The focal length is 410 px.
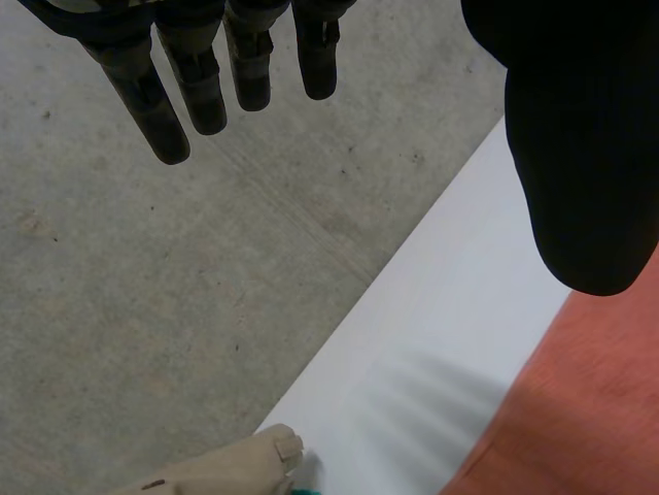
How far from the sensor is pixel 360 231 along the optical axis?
2.134 feet

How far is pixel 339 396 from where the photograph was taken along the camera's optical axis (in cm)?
46.6

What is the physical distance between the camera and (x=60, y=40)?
0.524 meters

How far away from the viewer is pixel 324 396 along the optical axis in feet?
1.623

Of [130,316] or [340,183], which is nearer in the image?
[130,316]

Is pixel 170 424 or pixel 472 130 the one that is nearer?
pixel 170 424

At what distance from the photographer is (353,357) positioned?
1.673 feet

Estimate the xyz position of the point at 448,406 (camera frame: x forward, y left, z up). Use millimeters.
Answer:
(318, -93, -123)

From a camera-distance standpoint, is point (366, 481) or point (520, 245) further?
point (520, 245)

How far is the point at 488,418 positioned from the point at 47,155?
22.89 inches

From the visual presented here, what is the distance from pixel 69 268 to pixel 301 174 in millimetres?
341

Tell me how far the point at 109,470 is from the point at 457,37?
0.870m

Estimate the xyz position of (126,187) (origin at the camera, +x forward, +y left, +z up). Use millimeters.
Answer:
(544, 276, 86)

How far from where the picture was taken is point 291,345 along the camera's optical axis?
0.610 metres

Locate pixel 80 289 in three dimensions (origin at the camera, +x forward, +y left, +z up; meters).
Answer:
(0.524, 0.326, -0.050)

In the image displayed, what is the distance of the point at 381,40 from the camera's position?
2.199 feet

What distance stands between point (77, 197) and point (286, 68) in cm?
35.0

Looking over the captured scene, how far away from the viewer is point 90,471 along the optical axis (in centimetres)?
52.2

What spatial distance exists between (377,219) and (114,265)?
391 millimetres

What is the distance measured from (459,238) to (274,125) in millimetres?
319

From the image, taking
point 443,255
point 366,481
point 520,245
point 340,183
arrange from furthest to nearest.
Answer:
point 340,183
point 443,255
point 520,245
point 366,481

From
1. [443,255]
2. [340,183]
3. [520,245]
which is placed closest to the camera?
[520,245]

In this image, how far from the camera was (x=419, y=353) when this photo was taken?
15.87 inches
